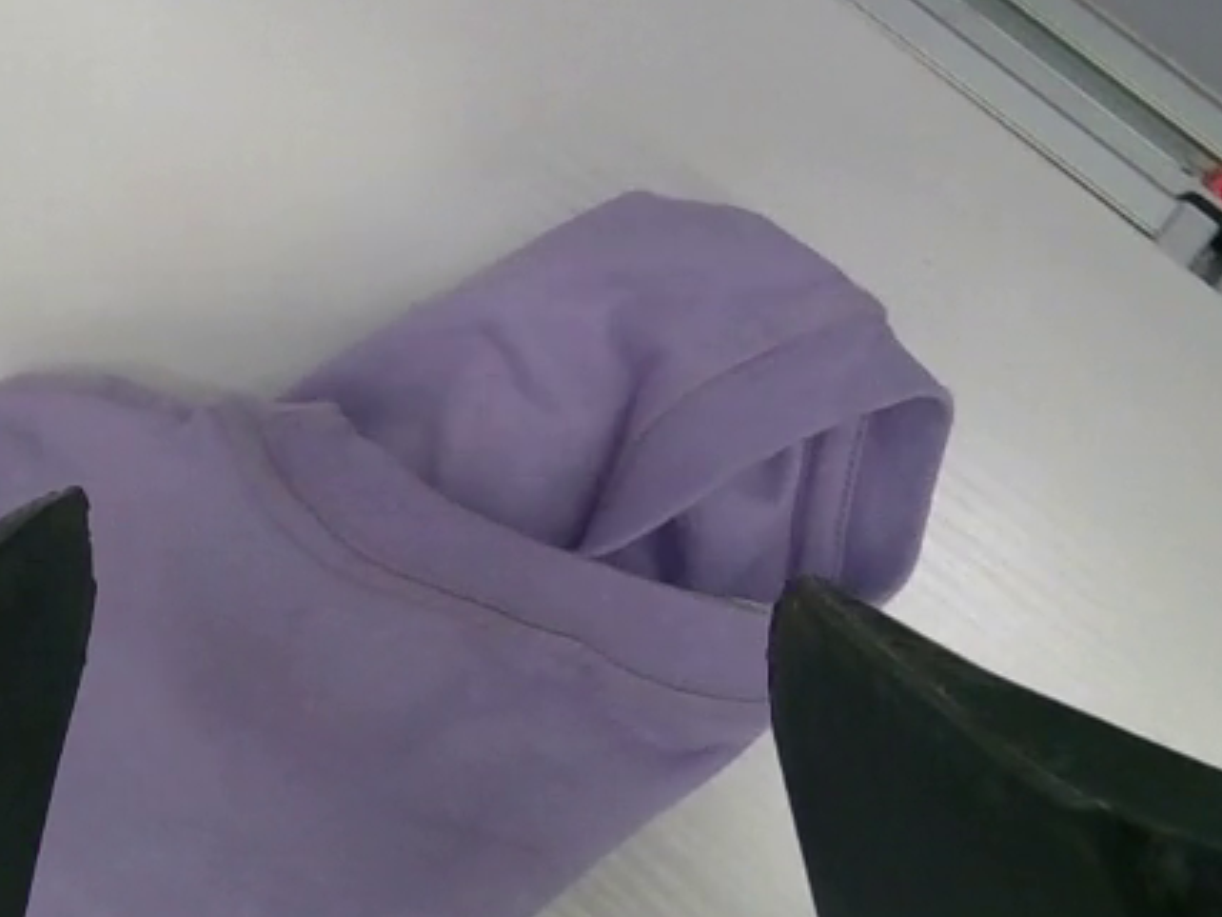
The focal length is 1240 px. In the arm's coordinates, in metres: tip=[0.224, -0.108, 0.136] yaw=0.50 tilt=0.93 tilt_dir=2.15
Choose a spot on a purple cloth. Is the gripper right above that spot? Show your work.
Purple cloth: at (443, 561)
Going straight down, the gripper lands at: (470, 565)
Gap right in the picture ≈ -0.005 m
Gap up in the picture ≈ 0.001 m
Picture right, in the arm's axes = (cos(yaw), sin(yaw)) = (cos(0.50), sin(0.50)) = (0.878, 0.479)
Picture up, in the arm's axes = (-sin(yaw), cos(yaw)) = (-0.479, 0.878)
Move = gap right × picture right + gap up × picture up = -0.005 × (0.878, 0.479) + 0.001 × (-0.479, 0.878) = (-0.005, -0.002) m
Target = tip + move = (0.224, -0.108) + (-0.005, -0.002) = (0.219, -0.110) m
Length of the move = √((-0.005)² + (-0.002)²) = 0.005 m
Lined up (within 0.02 m)? 0.005 < 0.02, so yes
